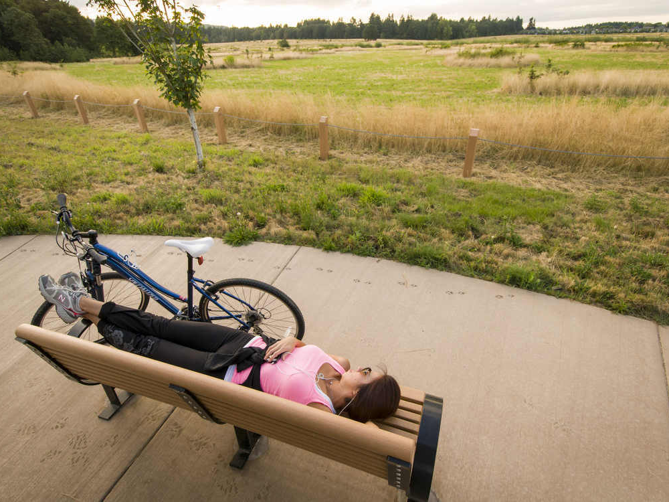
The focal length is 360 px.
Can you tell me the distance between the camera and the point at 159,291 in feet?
8.99

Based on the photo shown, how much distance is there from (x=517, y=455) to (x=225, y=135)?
8542mm

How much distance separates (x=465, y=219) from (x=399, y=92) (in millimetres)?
15725

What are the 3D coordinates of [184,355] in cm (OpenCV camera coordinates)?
(-86, 60, 206)

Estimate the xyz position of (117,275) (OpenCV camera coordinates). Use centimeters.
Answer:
(-177, 20, 293)

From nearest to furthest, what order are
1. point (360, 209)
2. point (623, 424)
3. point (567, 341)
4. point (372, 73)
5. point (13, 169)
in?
point (623, 424) < point (567, 341) < point (360, 209) < point (13, 169) < point (372, 73)

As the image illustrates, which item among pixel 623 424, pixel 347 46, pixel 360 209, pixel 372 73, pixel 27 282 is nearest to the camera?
pixel 623 424

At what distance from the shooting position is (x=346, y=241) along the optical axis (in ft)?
14.2

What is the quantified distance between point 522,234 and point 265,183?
157 inches

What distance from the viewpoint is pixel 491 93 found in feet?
53.2

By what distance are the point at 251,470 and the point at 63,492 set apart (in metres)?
1.04

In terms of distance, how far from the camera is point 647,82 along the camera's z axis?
13.8 meters

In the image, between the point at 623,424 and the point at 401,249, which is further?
the point at 401,249

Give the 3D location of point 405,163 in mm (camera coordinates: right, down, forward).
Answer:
(1458, -1786, 7316)

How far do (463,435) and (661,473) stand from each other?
1.09 meters

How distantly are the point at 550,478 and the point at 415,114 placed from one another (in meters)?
7.77

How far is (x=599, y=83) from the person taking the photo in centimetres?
1462

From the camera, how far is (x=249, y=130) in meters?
9.67

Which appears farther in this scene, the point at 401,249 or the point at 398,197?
the point at 398,197

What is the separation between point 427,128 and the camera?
8.07 m

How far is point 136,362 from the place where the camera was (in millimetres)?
1604

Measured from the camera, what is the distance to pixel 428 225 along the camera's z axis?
4.61 m

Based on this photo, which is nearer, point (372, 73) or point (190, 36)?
point (190, 36)
